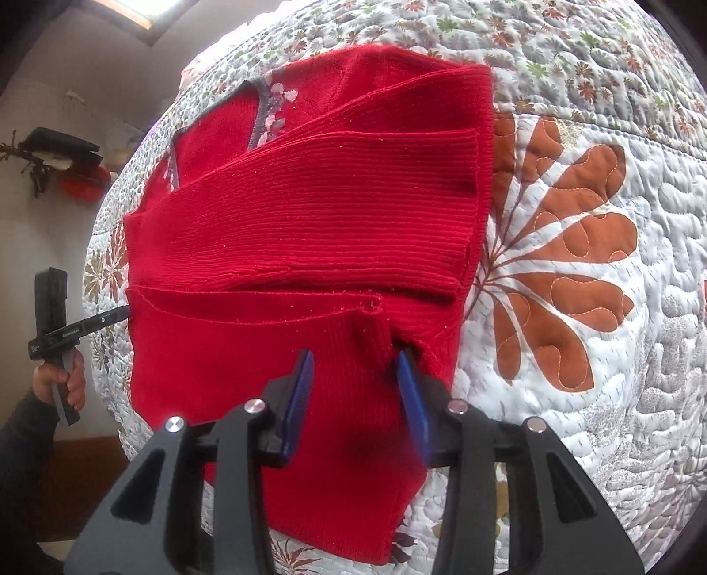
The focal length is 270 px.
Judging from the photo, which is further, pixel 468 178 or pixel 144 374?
pixel 144 374

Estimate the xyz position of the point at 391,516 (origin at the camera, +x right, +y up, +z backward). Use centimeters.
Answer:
(2.3, -14.4, -12.6)

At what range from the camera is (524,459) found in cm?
5.5

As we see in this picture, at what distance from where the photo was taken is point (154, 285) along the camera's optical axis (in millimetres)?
240

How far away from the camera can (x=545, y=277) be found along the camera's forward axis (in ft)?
0.353

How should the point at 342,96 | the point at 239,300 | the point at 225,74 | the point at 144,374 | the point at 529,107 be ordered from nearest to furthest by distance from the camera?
the point at 529,107
the point at 342,96
the point at 239,300
the point at 225,74
the point at 144,374

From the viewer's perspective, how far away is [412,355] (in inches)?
4.38

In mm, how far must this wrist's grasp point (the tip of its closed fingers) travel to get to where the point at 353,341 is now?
12

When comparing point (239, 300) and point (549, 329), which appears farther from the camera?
point (239, 300)

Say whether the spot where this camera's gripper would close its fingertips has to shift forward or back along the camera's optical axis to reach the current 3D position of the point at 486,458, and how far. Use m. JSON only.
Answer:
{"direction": "back", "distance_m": 0.075}

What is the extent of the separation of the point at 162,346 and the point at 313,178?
241 mm

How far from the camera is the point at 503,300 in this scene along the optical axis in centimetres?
12.0

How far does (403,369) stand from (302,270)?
78mm

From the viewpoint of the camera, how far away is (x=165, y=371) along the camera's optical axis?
0.766ft

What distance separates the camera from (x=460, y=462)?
0.181ft

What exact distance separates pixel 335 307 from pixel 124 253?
46.3 cm

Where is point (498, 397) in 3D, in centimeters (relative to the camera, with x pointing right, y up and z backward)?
(7.2, -5.4, -11.5)

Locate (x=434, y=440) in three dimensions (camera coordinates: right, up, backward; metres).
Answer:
(0.023, -0.043, -0.067)

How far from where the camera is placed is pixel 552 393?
101 mm

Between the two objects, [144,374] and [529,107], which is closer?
[529,107]

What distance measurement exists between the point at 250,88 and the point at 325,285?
0.190 m

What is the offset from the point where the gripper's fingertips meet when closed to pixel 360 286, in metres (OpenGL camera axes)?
(0.002, 0.038, -0.007)

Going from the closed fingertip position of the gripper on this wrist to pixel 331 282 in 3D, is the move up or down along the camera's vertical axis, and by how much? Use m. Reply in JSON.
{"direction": "up", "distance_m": 0.040}

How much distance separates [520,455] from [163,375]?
32.1cm

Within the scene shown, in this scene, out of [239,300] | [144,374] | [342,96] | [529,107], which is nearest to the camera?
[529,107]

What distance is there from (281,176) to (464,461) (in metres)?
0.170

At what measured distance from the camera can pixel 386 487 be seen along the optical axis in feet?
0.418
